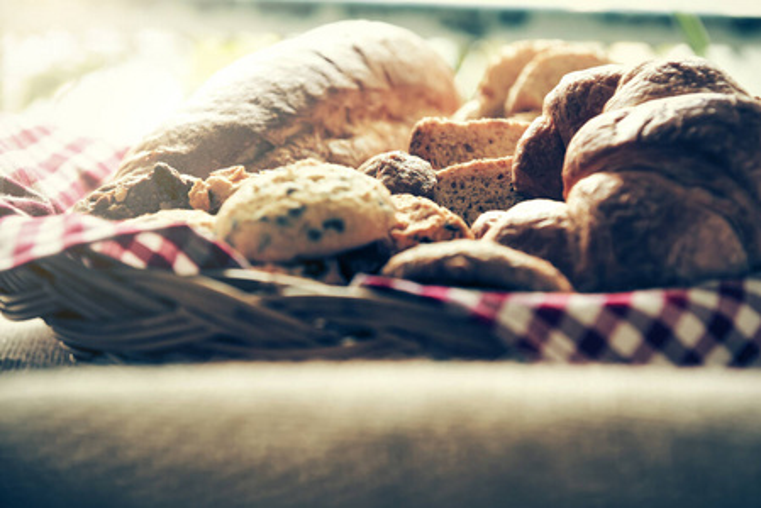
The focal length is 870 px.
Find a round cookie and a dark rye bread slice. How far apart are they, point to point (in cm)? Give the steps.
Round cookie: pixel (477, 268), depth ≈ 34.3 cm
Dark rye bread slice: pixel (477, 187), depth ≈ 47.2 cm
Offset in the image plane ≈ 4.4 cm
Depth offset = 47.2 − 34.3 = 12.9 cm
Distance = √(offset in the image plane² + depth offset²) = √(4.4² + 12.9²) = 13.6 cm
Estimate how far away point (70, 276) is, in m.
0.335
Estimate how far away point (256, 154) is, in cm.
51.7
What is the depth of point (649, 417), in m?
0.299
